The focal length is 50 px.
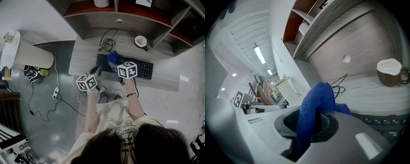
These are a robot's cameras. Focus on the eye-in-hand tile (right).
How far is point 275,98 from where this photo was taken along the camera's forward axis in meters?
2.680

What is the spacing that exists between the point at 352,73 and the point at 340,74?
0.269 ft

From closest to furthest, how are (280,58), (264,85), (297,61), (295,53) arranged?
(295,53)
(297,61)
(280,58)
(264,85)

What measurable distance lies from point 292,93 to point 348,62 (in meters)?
1.126

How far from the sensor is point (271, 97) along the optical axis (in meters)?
2.503

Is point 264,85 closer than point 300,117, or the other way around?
point 300,117

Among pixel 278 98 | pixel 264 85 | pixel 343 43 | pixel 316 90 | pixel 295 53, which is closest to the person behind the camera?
pixel 316 90

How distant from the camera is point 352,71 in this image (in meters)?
0.240

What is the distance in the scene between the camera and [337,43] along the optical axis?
0.711ft

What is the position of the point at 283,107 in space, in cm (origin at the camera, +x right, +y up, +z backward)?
(-7.0, -7.2, -11.8)

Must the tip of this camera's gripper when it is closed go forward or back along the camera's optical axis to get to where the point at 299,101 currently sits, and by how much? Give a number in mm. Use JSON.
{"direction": "forward", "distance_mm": 263}

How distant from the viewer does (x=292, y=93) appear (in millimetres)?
1082

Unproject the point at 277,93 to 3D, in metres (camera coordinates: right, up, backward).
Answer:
(-1.044, -0.395, -1.428)

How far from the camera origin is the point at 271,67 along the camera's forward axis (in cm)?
322.6

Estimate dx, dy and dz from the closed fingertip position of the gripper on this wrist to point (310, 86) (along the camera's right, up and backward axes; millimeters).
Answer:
(32, 6, -336)

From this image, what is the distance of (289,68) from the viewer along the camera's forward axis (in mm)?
1138

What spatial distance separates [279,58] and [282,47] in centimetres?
65.3

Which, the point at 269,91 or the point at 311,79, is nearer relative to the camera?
the point at 311,79

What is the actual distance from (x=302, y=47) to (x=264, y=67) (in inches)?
149.22

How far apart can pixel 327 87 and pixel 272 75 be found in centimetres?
484.8

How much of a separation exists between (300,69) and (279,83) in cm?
75.0

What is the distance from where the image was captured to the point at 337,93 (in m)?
0.190

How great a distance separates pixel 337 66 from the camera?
0.300m

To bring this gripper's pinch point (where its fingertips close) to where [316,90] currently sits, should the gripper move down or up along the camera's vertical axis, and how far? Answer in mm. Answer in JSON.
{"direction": "up", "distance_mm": 35}

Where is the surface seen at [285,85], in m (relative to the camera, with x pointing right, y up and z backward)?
(-0.494, -0.091, -1.015)

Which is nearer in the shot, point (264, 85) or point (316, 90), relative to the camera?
point (316, 90)

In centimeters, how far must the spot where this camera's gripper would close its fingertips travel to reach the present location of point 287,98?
107.1
